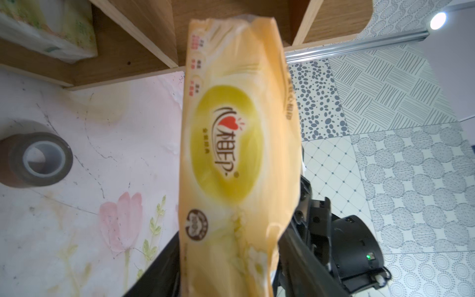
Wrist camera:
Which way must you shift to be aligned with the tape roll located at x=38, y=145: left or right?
left

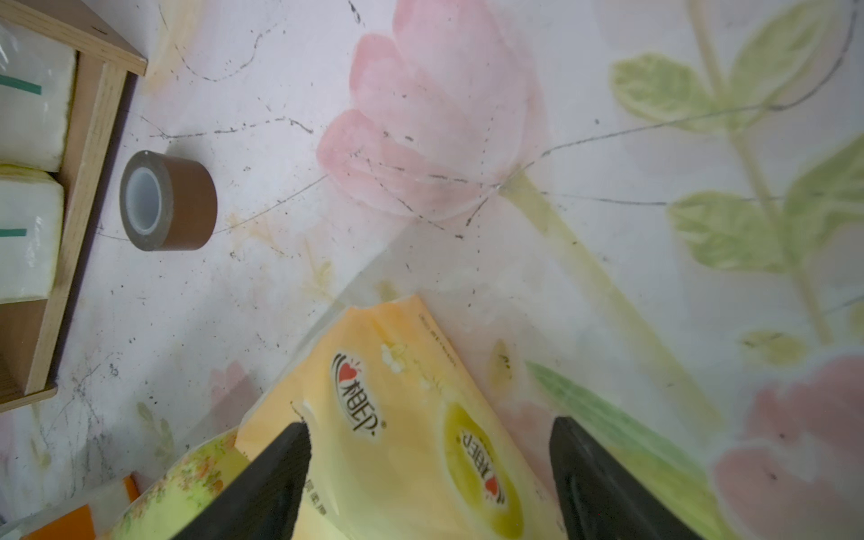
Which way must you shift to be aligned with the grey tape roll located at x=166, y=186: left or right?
left

